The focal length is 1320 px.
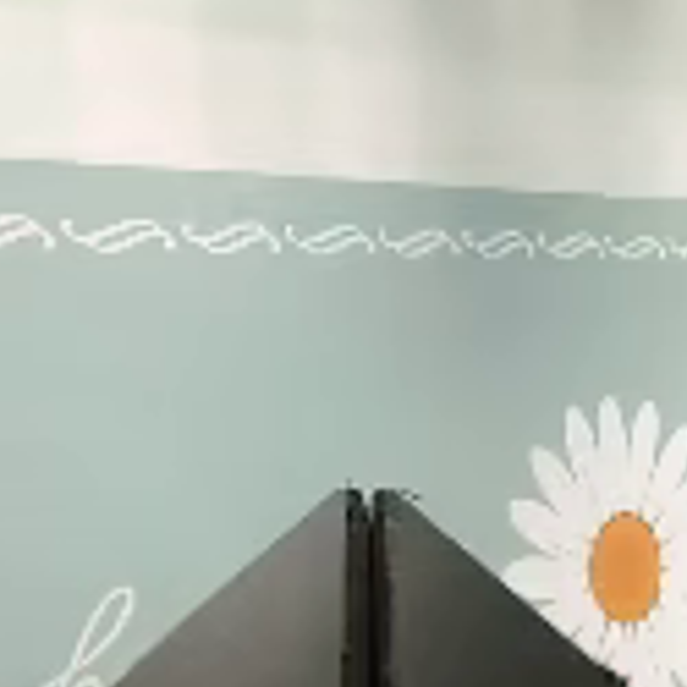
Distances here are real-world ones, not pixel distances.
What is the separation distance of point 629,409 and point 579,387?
2.6 centimetres

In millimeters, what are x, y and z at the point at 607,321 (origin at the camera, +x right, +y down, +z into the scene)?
(93, -8, 462)

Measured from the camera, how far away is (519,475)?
430 mm

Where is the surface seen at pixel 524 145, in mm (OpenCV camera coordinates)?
(61, -67, 443)

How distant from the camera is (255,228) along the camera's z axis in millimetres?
374

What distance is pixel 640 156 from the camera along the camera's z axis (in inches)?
18.90

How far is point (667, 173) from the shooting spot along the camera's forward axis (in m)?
0.49

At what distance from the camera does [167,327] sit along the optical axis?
354 mm

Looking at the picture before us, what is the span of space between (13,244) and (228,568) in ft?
0.34

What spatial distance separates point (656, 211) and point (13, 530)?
26.9cm

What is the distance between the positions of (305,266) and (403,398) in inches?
2.07

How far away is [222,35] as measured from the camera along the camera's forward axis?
0.37 metres

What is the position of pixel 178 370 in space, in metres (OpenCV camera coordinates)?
(-0.044, 0.007, 0.355)

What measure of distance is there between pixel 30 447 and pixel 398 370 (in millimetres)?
121

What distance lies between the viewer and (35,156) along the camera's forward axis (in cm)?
33.4

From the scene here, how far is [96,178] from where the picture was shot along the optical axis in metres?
0.34

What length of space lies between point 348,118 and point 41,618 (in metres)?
0.17

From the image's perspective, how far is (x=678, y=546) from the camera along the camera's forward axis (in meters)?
0.48
